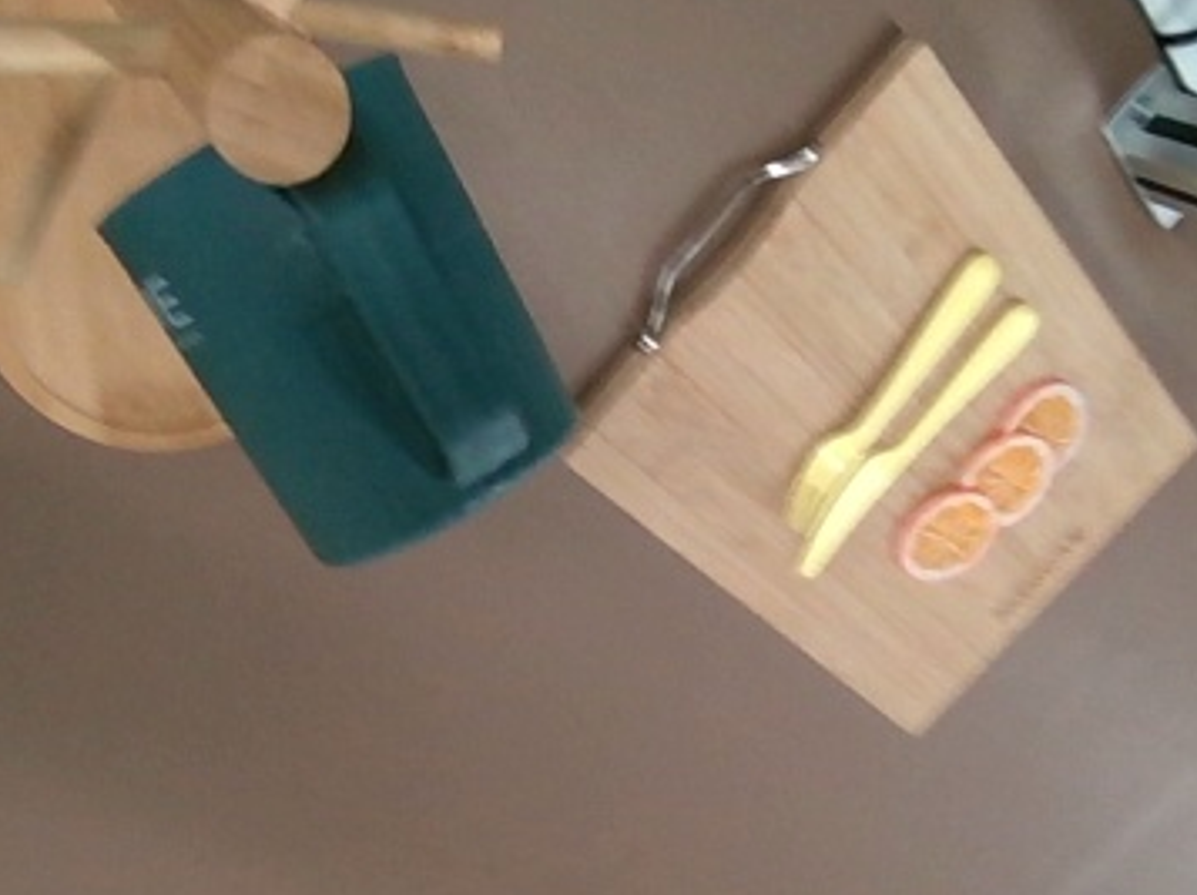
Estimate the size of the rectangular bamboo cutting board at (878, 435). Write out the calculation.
Physical size ≈ 23.6 cm
Opposite edges: (739, 595), (1055, 235)
Size in the image = √((1055 - 739)² + (595 - 235)²) = 479 px
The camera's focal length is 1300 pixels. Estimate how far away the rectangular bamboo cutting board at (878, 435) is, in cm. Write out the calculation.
Distance = focal length · physical size / size in the image = 1300 · 23.6 / 479 = 64.1 cm
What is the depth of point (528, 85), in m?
0.52
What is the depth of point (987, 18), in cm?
57.9
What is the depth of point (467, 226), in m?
0.27
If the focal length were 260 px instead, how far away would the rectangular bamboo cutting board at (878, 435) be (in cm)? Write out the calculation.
Distance = focal length · physical size / size in the image = 260 · 23.6 / 479 = 12.8 cm
